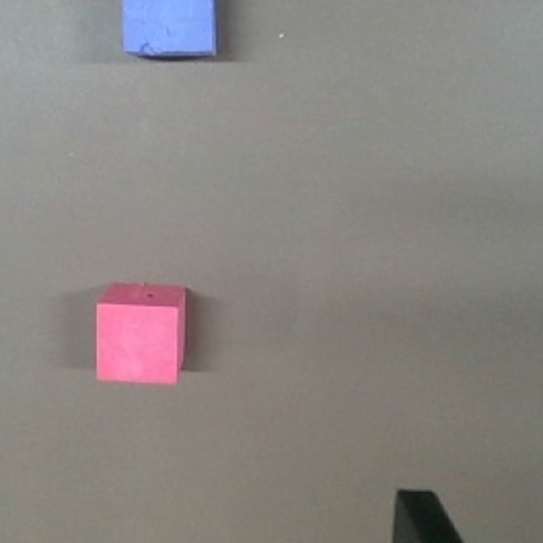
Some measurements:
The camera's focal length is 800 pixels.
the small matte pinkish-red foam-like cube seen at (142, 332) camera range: 23 inches
